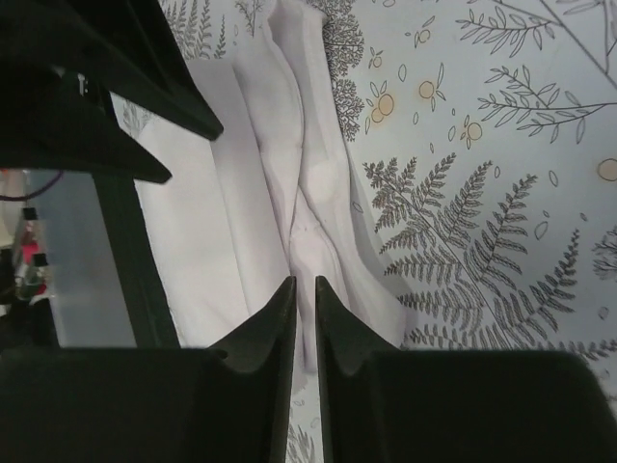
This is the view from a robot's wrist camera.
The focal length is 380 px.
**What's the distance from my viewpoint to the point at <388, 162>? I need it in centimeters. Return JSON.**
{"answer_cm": 21.1}

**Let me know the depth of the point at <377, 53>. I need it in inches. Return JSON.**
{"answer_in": 8.2}

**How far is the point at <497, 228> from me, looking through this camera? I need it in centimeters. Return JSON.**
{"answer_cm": 17.5}

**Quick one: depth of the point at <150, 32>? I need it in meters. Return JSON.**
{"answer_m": 0.184}

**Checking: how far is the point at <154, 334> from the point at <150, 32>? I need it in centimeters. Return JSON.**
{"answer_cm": 36.6}

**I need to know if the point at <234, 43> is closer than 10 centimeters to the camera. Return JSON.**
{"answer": false}

